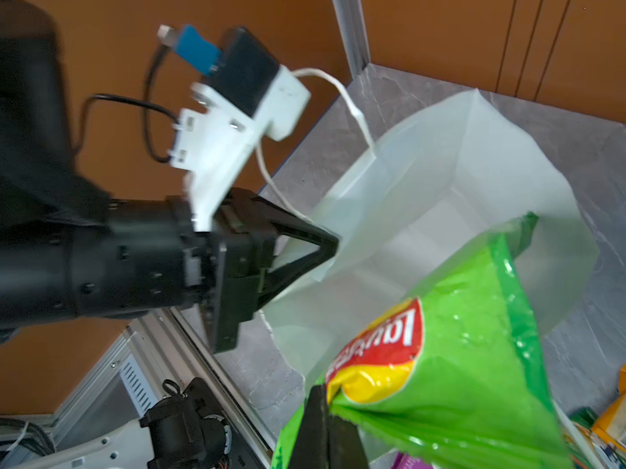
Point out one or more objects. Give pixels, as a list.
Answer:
- cord handle (353, 108)

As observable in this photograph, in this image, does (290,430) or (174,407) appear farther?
(174,407)

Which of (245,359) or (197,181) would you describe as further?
(245,359)

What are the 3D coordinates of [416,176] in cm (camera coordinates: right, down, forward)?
(8.5, -4.5, 23.4)

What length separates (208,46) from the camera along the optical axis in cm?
13.8

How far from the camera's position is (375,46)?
70.2cm

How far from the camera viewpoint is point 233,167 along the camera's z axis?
0.149m

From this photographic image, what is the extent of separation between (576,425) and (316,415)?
0.418 m

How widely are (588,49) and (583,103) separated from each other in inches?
3.64

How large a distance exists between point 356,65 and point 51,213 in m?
0.779

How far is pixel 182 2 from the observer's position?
45.3 cm

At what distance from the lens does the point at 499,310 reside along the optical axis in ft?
0.241

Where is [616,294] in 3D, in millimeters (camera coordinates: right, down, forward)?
(399, 74, 362)

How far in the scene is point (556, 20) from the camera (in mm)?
431

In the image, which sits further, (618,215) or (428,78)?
(428,78)

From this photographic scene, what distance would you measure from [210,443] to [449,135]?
0.462m

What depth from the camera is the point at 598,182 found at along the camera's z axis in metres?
0.427

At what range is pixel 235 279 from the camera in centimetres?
14.2
